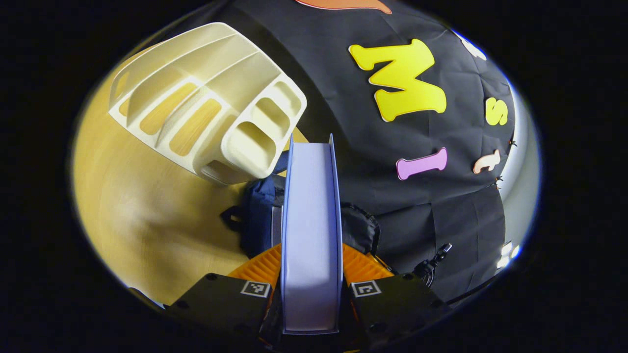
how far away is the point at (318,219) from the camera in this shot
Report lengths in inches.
4.4 inches
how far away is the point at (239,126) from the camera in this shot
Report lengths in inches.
8.2 inches
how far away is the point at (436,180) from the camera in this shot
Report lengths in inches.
28.2 inches
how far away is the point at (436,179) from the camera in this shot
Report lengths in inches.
28.1 inches
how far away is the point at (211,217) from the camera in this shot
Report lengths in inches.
10.7 inches
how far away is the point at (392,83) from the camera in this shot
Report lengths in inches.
14.4 inches
